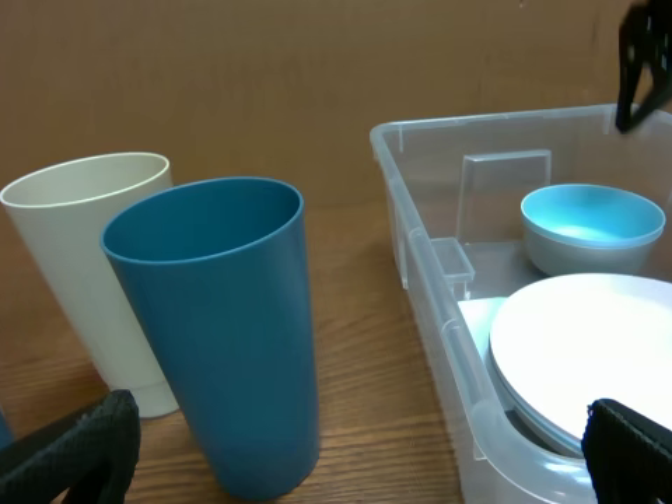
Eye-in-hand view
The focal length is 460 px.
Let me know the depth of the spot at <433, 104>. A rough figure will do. 23 inches or so.
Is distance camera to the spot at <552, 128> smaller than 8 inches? no
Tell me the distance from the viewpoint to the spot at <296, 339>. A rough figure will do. Roughly 9 inches from the viewpoint.
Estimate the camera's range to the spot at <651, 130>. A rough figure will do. The camera is 16 inches from the spot at <651, 130>.
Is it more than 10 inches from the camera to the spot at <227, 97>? yes
